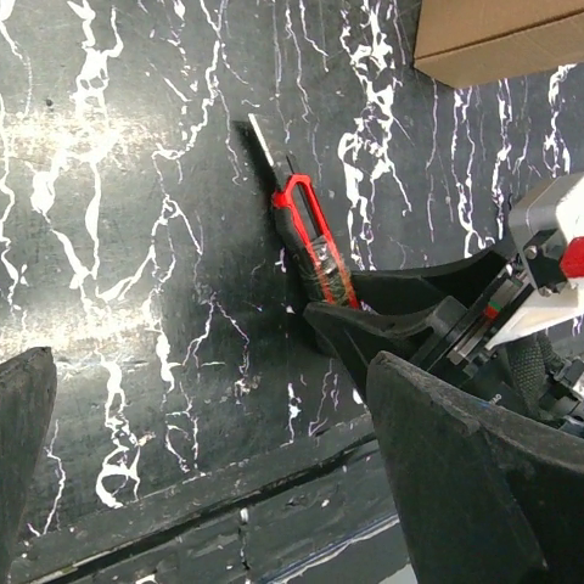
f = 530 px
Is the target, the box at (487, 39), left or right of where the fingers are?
right
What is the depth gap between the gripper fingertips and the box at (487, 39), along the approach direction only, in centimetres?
27.7 centimetres
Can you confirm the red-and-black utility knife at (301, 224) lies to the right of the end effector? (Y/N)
Y
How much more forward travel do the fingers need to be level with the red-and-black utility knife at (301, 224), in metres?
0.172 metres
